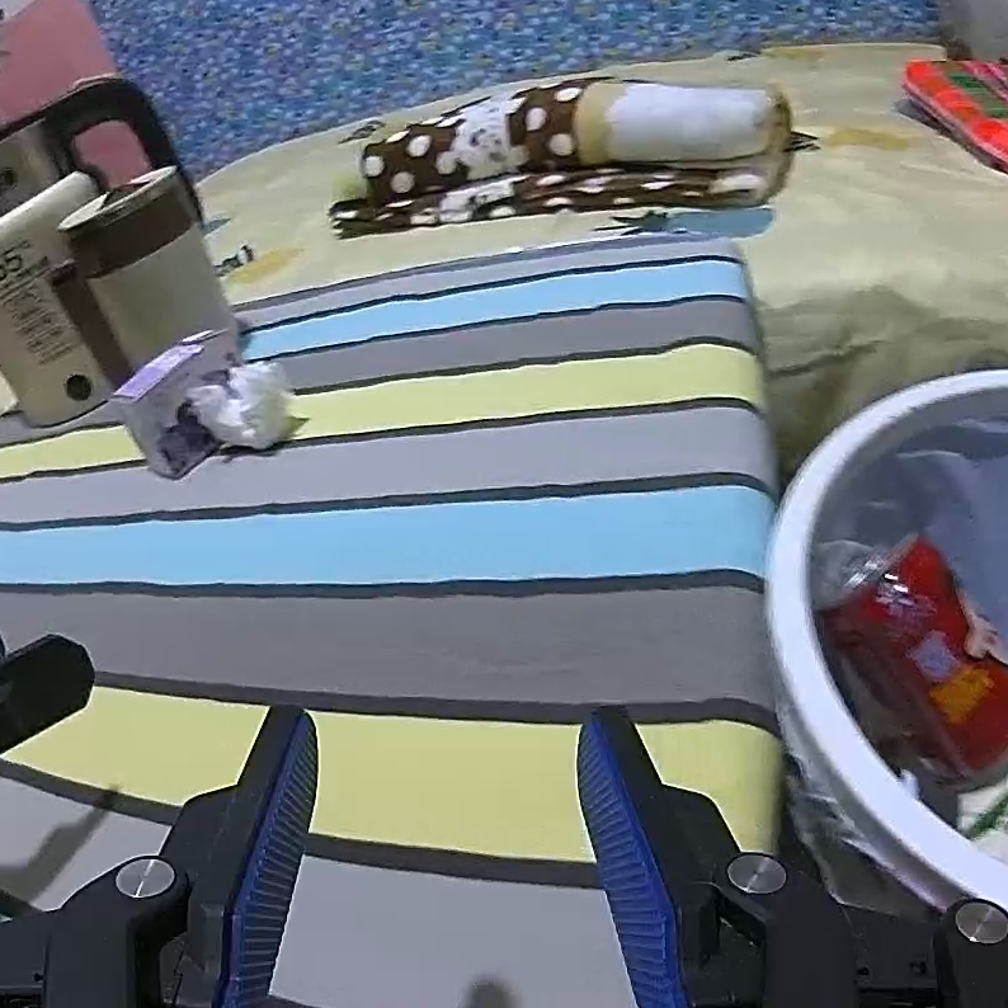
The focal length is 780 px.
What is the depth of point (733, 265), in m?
0.407
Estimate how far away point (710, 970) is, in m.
0.066
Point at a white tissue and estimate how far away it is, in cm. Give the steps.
Pixel: (243, 411)
Endpoints: (208, 430), (287, 386)
Size in pixels = sqrt((287 - 208)^2 + (430 - 386)^2) = 90 px
Physical size: about 4.7 cm
Depth = focal length * physical size / size in pixels = 780 * 4.7 / 90 = 40.7 cm
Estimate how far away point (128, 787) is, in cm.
24.6
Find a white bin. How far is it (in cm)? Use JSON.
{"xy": [1004, 411], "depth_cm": 25.9}
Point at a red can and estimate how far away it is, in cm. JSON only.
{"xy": [899, 617], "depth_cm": 22.1}
